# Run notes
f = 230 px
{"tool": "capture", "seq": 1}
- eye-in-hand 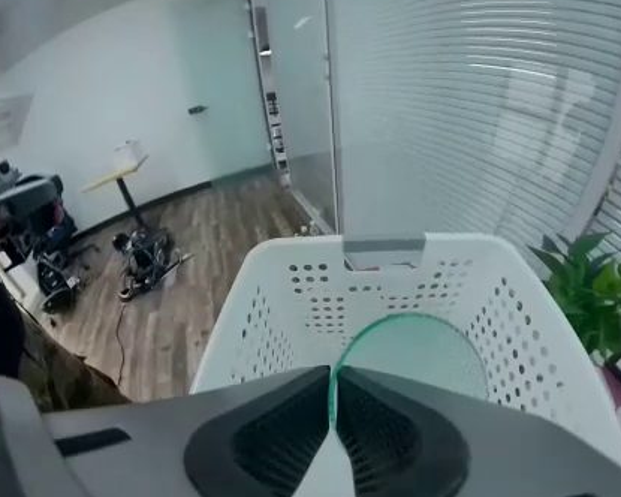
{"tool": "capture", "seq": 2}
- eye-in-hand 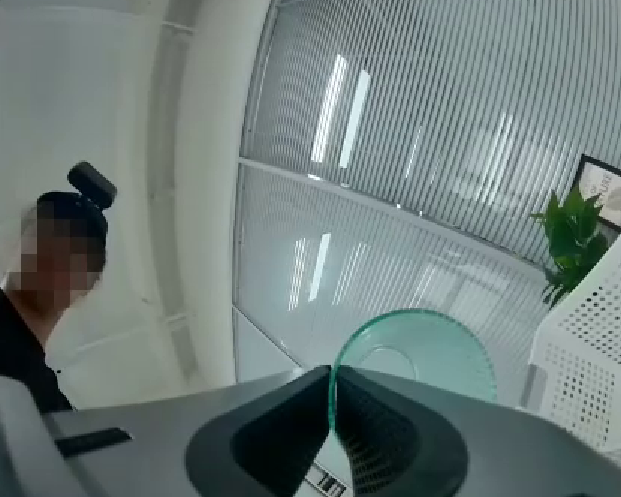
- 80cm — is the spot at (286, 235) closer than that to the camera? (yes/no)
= No
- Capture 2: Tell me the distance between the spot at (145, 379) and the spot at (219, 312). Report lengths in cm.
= 195.5
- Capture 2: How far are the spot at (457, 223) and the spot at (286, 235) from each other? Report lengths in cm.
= 82.2
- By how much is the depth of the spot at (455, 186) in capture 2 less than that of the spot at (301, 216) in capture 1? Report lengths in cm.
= 145.0
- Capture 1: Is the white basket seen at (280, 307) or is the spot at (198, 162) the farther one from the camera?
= spot at (198, 162)
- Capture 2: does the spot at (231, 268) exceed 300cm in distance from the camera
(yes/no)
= No
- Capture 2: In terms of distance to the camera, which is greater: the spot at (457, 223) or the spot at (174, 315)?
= spot at (174, 315)
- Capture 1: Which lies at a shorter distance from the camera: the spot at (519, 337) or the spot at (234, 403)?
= spot at (234, 403)
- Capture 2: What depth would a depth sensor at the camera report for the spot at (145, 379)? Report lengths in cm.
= 249.3
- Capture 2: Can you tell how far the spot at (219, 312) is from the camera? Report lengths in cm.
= 194.4
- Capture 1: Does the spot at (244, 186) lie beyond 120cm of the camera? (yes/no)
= Yes
